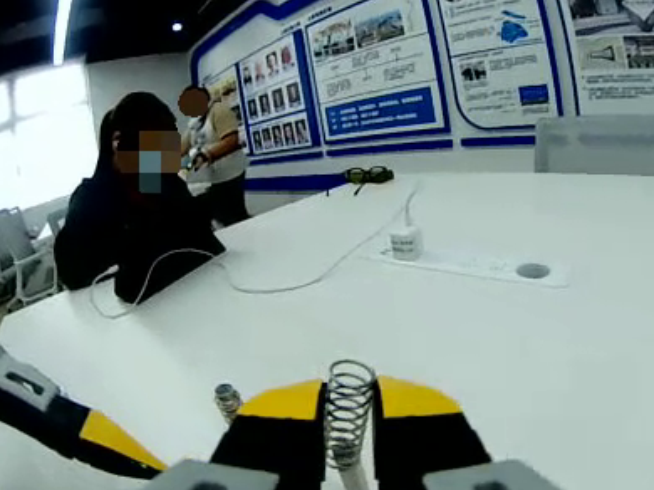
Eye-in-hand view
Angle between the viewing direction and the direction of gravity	72°
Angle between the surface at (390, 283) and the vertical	90°
